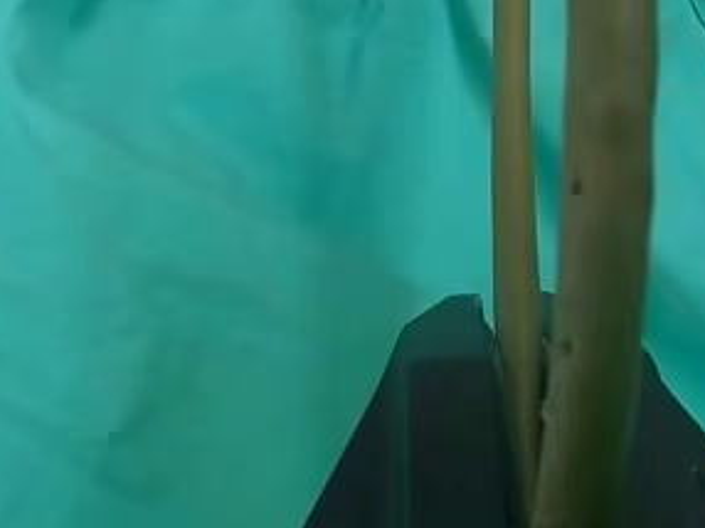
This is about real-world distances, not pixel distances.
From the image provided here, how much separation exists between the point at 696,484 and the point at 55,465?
13.6 cm

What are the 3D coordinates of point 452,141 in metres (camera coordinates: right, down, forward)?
(0.021, -0.026, 0.203)

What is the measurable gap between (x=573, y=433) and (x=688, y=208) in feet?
0.44

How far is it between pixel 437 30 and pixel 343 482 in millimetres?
162

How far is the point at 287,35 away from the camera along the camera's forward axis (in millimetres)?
219

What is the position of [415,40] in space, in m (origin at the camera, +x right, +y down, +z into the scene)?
(0.014, -0.050, 0.215)

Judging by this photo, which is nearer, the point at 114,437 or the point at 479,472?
the point at 479,472

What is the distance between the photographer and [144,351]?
0.18 metres

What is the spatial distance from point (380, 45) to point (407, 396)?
6.05 inches

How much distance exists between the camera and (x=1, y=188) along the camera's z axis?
0.20m

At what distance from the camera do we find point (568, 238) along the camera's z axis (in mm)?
62

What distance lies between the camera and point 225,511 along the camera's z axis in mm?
171

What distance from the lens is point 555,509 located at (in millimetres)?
63

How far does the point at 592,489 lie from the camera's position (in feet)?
0.20

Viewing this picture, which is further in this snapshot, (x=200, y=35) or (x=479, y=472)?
(x=200, y=35)

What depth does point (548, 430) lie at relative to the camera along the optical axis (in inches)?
2.53

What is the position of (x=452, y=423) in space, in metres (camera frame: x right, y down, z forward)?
(0.007, 0.012, 0.071)

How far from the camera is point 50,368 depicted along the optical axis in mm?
184

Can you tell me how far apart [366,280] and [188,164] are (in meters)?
0.04

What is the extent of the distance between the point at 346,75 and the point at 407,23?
1.9cm

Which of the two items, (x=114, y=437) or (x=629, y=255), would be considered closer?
(x=629, y=255)
